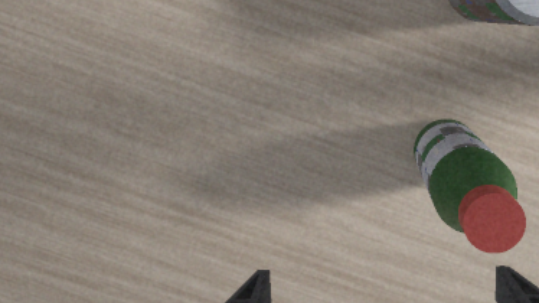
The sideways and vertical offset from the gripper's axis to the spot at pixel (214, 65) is 107 millimetres left and 35 millimetres up.
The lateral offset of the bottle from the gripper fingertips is 53 millimetres right.
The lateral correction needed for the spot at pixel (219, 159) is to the left.
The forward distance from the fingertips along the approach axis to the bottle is 112 millimetres.
